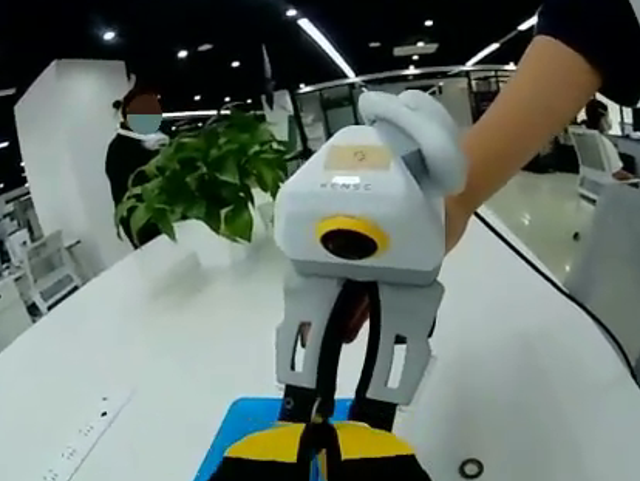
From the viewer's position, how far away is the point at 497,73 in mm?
4930

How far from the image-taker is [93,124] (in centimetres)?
254.1

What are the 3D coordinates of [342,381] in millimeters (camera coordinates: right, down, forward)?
(23, 140, 305)

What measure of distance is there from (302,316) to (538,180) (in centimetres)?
546.3

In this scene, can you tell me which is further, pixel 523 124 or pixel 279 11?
pixel 279 11

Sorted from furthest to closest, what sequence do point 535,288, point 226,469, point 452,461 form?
point 535,288 → point 452,461 → point 226,469

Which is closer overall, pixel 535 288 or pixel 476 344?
pixel 476 344

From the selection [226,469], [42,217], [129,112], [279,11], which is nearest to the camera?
[226,469]

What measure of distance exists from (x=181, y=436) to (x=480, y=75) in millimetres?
6565

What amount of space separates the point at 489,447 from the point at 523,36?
6358mm

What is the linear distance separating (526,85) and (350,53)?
5.712m

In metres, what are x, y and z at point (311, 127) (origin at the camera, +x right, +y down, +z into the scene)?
(-0.147, -2.031, 5.619)

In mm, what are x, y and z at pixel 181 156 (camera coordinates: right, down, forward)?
(-277, -174, 605)

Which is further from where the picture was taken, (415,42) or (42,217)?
(415,42)

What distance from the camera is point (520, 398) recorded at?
0.224 meters

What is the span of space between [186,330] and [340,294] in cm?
38.4

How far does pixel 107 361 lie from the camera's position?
1.342ft

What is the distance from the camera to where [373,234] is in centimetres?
12.0

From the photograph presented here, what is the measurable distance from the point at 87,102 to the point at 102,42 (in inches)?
30.46

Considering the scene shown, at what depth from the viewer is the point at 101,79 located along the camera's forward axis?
8.539 ft

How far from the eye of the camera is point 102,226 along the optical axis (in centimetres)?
257.1

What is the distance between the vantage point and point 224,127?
2.158 feet

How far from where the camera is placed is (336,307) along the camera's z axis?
16.4cm
